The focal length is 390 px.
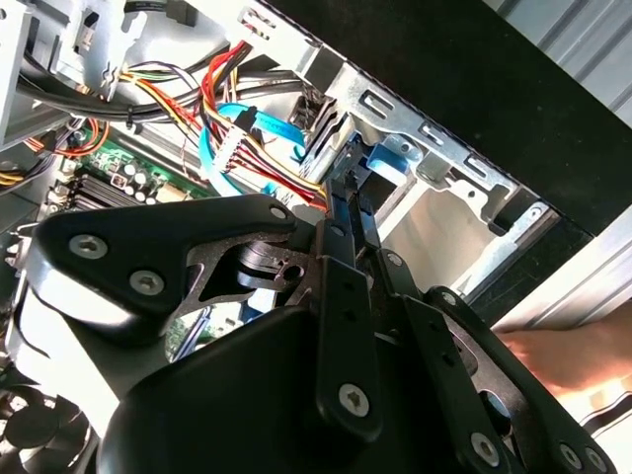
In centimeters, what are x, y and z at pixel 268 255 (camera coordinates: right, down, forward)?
(-1.3, 0.6, 11.1)

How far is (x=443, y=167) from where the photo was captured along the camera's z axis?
168 mm

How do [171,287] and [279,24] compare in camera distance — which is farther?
[279,24]

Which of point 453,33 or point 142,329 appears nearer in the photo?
point 142,329

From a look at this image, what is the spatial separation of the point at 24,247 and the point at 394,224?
309 millimetres

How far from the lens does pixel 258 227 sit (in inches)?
4.09

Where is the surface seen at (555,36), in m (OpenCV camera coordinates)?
(0.175, -0.145, 0.281)

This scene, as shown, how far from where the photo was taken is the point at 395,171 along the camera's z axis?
0.154 meters

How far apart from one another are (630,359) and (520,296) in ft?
1.164

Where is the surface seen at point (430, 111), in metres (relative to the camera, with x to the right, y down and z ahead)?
(0.039, -0.042, 0.133)

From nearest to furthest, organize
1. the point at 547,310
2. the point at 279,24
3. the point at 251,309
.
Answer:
1. the point at 279,24
2. the point at 251,309
3. the point at 547,310

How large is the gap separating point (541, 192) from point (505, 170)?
0.018 m

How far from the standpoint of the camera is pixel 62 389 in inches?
3.00

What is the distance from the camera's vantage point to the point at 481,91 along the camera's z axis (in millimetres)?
129

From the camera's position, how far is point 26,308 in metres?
0.075

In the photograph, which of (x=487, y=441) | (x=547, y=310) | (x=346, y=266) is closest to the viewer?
(x=487, y=441)

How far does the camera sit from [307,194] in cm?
17.3

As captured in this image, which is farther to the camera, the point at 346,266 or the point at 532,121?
the point at 532,121

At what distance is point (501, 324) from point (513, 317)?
0.014 meters

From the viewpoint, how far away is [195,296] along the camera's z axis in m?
0.101

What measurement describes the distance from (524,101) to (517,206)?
4.4 cm

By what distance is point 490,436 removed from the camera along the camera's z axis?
7.0 cm

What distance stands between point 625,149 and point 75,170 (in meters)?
0.347
